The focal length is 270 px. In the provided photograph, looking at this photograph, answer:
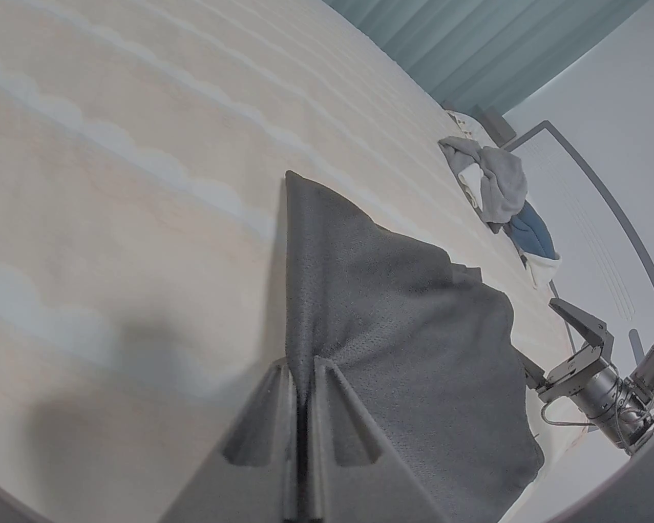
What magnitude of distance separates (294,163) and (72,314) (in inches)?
5.69

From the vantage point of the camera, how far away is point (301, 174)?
164 mm

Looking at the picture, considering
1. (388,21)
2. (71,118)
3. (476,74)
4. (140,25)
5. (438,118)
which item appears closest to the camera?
(71,118)

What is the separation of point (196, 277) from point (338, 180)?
0.131 m

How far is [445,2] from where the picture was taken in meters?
0.909

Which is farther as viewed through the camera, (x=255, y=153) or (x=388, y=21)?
(x=388, y=21)

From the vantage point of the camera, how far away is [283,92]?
19.6cm

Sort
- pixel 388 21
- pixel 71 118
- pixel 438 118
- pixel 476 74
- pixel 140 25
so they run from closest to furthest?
pixel 71 118 < pixel 140 25 < pixel 438 118 < pixel 388 21 < pixel 476 74

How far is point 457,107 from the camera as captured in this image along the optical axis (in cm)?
146.5

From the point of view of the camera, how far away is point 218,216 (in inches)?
4.39

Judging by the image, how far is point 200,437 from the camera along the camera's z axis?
0.072 metres

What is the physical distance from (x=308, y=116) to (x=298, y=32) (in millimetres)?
252

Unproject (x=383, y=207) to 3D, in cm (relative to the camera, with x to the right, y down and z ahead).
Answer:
(4.8, -4.5, 22.1)

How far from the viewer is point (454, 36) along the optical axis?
3.497 feet

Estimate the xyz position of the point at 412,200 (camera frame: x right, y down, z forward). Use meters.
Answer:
(0.092, -0.063, 0.273)

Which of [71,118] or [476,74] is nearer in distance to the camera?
[71,118]

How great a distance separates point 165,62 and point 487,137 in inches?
54.18

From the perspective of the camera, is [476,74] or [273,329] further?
[476,74]

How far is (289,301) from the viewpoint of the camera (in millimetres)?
114

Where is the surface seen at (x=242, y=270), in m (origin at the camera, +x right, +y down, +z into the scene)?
(-0.036, 0.004, 0.110)

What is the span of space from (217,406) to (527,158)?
1.721 m

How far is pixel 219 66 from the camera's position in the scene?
0.154 metres

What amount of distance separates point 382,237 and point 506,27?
1.768 metres
